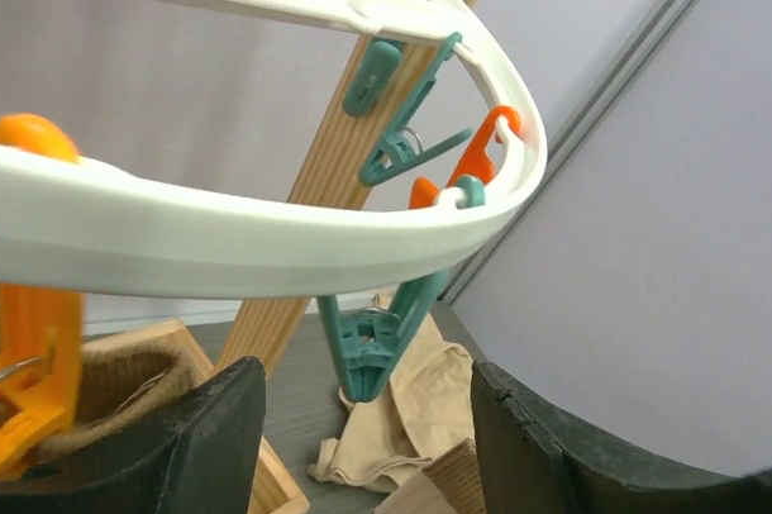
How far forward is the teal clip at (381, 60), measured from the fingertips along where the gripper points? 0.165 m
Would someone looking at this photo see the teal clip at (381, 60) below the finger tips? no
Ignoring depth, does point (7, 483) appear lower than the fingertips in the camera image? yes
